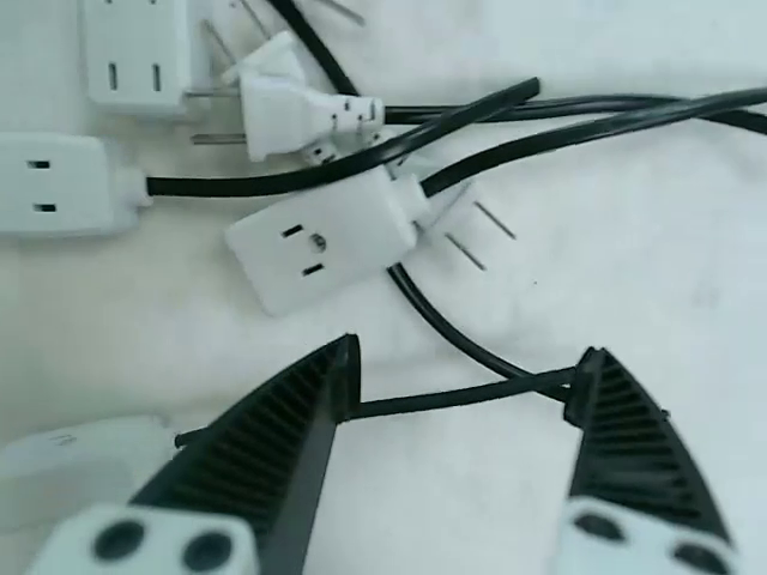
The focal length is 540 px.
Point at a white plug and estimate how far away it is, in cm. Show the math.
Position in the image: (67, 185)
Edges: (75, 137), (75, 235)
Size in pixels = 235 - 137 = 98 px
Real size ≈ 2.8 cm
Depth = focal length · real size / size in pixels = 540 · 2.8 / 98 = 15.4 cm
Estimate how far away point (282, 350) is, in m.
0.179
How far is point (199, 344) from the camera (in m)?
0.180
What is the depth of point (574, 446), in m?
0.182
